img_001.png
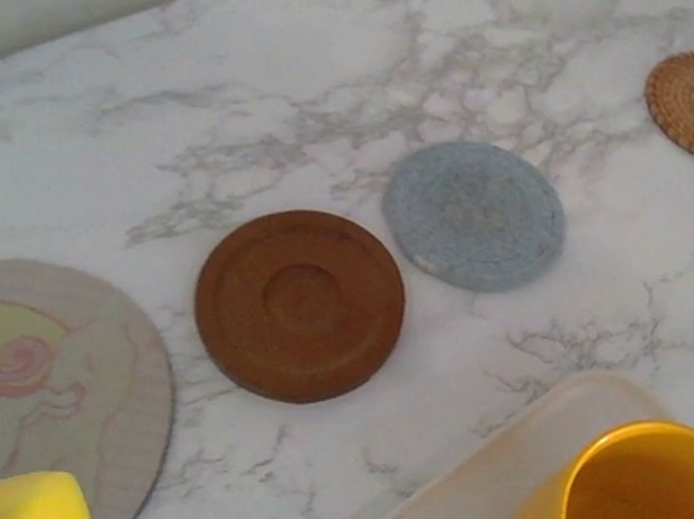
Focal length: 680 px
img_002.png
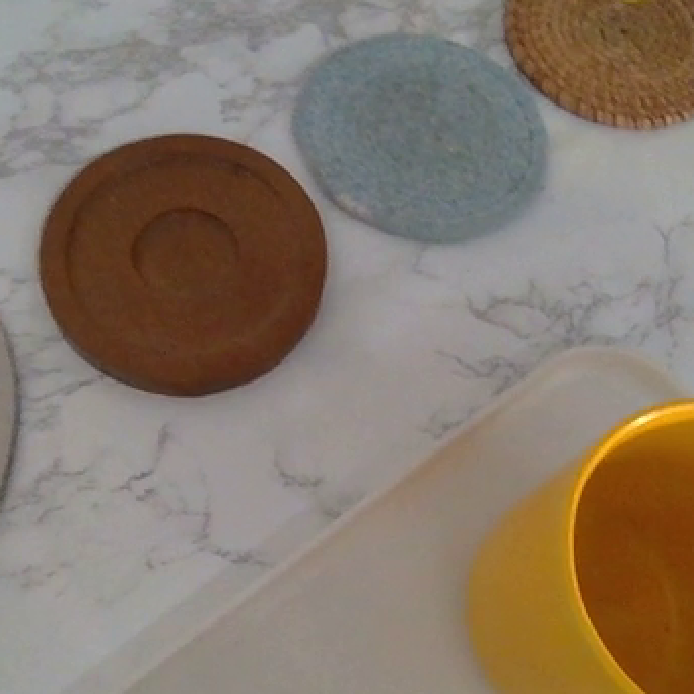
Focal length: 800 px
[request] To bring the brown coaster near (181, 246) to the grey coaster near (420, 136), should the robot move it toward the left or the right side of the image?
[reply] right
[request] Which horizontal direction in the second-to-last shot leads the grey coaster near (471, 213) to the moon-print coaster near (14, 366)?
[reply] left
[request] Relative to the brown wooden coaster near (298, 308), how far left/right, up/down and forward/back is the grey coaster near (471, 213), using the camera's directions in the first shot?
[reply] 9 centimetres to the right, 6 centimetres up, 5 centimetres forward
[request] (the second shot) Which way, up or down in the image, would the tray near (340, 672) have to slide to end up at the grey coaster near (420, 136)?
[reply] up
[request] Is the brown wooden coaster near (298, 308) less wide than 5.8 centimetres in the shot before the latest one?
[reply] nope
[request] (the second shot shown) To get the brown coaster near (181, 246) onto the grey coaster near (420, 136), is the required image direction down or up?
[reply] up
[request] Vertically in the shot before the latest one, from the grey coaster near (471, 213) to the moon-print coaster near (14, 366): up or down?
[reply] down
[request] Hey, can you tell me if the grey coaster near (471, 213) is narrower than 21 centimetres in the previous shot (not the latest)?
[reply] yep
